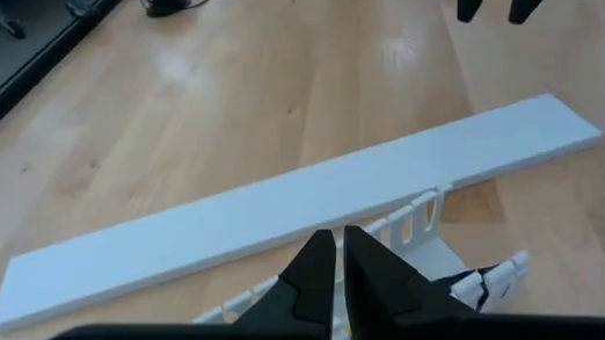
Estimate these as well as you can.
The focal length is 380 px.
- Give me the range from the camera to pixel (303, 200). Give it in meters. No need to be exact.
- 0.24 m
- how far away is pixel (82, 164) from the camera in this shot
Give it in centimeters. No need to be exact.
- 32 cm
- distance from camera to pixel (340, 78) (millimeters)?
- 342 mm
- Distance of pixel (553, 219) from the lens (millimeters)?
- 210 mm
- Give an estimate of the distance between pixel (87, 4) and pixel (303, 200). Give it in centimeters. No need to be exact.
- 51 cm
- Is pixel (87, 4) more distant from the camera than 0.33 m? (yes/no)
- yes
